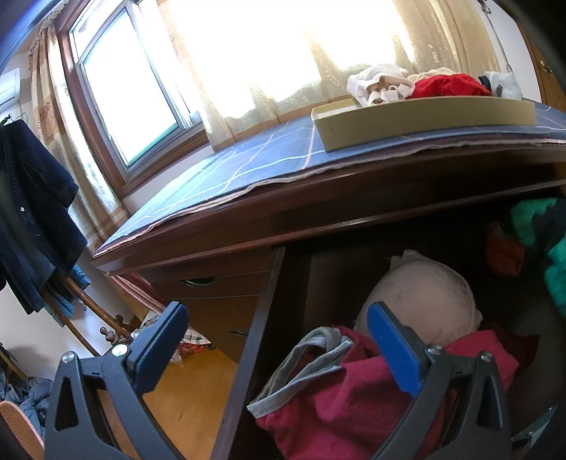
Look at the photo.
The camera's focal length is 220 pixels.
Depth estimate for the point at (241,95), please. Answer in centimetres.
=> Looks like 60.4 centimetres.
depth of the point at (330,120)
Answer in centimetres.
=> 17.0 centimetres from the camera.
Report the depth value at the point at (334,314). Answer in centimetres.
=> It's 23.0 centimetres away.
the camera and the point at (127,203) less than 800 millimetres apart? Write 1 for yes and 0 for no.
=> 0
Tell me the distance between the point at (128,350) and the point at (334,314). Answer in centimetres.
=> I'd say 21.2 centimetres.
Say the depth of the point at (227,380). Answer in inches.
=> That's 30.3 inches.
